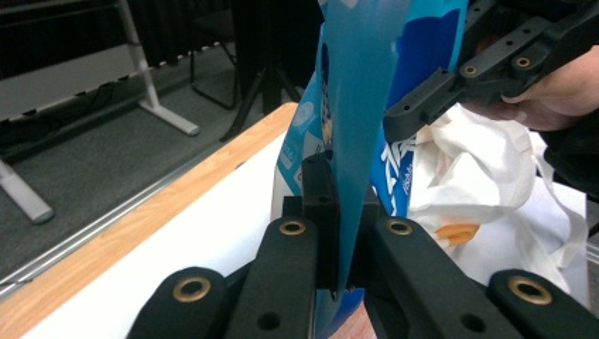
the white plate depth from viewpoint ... Can't see any white plate
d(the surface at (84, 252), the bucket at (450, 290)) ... No bucket in this image
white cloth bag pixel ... (481, 170)
